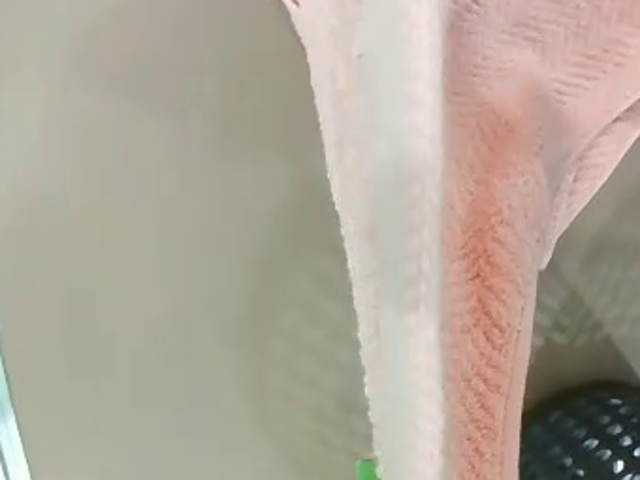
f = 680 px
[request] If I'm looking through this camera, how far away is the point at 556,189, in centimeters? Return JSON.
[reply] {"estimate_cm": 47}
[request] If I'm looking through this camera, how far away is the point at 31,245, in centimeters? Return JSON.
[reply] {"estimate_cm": 46}
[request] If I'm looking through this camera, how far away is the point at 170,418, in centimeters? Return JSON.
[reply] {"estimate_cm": 49}
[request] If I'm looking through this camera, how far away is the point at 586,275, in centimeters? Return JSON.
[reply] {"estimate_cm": 50}
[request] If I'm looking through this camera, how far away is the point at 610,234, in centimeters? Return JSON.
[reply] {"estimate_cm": 50}
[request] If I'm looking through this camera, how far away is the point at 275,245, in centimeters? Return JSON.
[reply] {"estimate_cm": 48}
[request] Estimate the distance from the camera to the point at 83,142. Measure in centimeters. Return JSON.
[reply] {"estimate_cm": 45}
